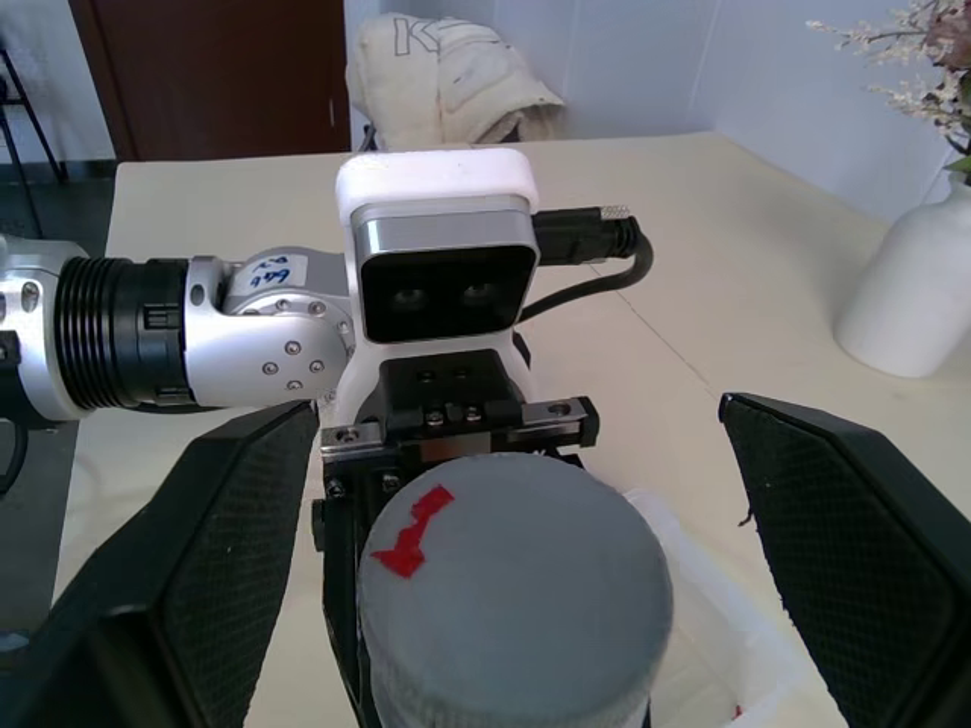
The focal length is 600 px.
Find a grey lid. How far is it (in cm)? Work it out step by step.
Pixel: (531, 621)
Endpoints: (360, 590), (671, 590)
Size in the image = 671 - 360 = 311 px
Physical size ≈ 4.2 cm
Distance = focal length * physical size / size in the image = 600 * 4.2 / 311 = 8.1 cm
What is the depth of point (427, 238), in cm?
12.7
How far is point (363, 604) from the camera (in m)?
0.08
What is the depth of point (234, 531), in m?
0.07
